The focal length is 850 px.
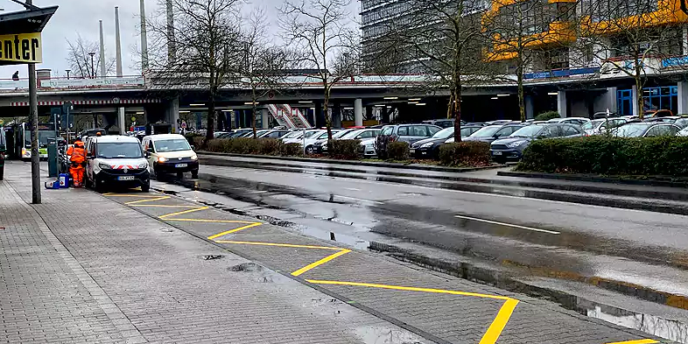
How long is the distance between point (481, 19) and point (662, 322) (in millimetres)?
29912

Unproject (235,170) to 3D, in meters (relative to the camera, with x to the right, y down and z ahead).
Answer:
(-4.50, -0.07, 34.76)

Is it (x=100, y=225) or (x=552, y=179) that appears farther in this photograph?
(x=552, y=179)

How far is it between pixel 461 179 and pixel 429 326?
62.6 ft

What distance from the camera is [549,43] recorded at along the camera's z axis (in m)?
40.4

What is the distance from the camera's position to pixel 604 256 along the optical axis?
1165cm

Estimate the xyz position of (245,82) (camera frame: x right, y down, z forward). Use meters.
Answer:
(-6.81, -6.17, 58.23)

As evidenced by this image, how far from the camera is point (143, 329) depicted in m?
7.53

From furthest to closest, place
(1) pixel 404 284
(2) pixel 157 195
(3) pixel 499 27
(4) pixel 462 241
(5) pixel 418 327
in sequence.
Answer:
1. (3) pixel 499 27
2. (2) pixel 157 195
3. (4) pixel 462 241
4. (1) pixel 404 284
5. (5) pixel 418 327

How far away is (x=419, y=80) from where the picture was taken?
68131 millimetres

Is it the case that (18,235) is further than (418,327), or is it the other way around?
(18,235)

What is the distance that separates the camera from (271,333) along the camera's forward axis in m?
7.42

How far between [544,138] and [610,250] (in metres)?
15.3

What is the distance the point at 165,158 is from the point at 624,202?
56.5ft

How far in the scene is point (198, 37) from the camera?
53267mm

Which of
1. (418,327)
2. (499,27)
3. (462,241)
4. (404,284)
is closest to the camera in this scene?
(418,327)

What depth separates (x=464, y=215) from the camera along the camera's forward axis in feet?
54.7

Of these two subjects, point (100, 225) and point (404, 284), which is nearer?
point (404, 284)

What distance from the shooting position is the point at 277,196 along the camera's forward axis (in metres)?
22.0

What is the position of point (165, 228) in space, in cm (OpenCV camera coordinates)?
(-320, 102, 1507)

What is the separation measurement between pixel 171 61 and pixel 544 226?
42382 millimetres

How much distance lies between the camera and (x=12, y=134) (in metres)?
56.6

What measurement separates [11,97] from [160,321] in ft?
228
